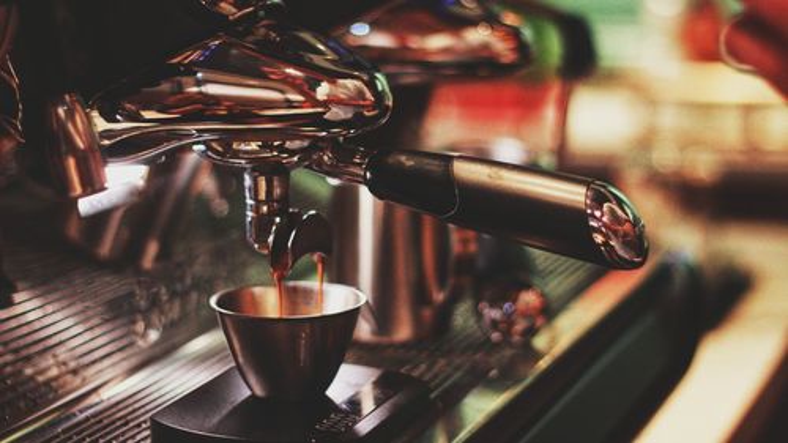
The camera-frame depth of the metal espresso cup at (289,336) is 63.1 cm.
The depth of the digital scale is 63.7 cm.
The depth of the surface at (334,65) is 60.1 cm.
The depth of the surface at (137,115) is 57.9 cm.
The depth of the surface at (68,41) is 58.1 cm.
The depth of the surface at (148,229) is 81.7 cm.
